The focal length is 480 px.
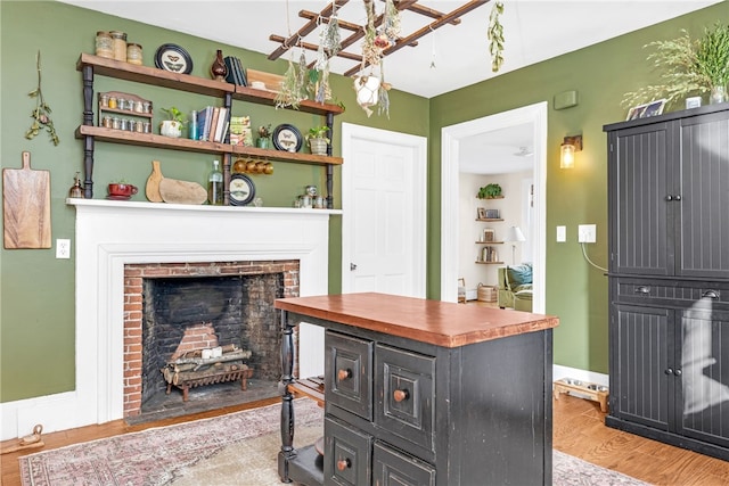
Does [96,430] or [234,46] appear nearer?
[96,430]

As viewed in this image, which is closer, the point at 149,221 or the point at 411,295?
the point at 149,221

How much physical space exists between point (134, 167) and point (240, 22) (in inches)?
49.1

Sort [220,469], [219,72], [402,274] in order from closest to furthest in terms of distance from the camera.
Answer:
[220,469] < [219,72] < [402,274]

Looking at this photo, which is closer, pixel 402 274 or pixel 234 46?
pixel 234 46

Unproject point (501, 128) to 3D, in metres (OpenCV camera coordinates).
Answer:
(1.24, -1.04, 4.29)

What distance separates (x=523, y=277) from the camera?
708 centimetres

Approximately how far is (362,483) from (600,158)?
294cm

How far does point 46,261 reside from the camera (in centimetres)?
295

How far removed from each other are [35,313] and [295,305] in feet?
6.16

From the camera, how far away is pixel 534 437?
1.71 m

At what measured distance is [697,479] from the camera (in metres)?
2.36

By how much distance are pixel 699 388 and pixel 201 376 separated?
319 centimetres

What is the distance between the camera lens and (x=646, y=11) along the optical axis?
10.2 ft

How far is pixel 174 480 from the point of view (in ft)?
7.54

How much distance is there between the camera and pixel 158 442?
9.07ft

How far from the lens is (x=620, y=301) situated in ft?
9.82

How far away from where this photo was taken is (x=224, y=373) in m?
3.61

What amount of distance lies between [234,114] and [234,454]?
2432mm

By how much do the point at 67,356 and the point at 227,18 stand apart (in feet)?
8.09

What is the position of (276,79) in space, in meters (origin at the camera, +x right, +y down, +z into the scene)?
(-0.72, -1.33, 3.87)

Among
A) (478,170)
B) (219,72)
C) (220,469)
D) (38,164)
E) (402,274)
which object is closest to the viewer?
(220,469)

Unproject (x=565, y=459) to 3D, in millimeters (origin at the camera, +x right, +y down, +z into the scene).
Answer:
(1091, 1174, 2580)
